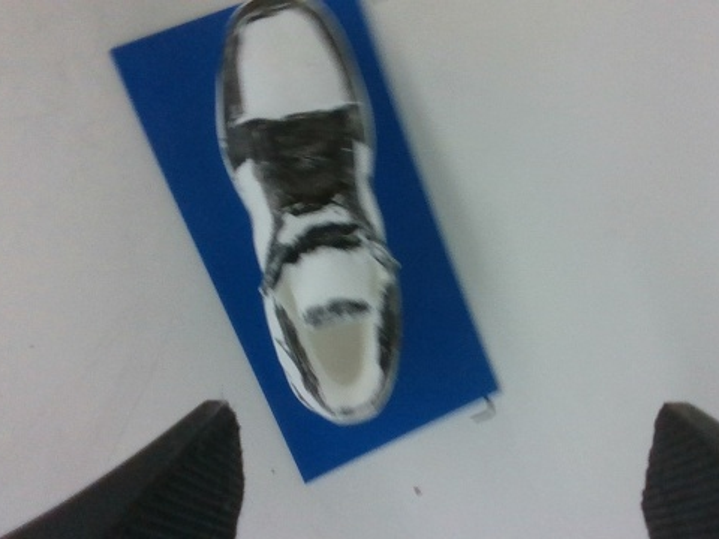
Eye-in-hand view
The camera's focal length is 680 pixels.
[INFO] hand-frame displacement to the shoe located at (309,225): 38 millimeters left, 13 millimeters up and 102 millimeters forward
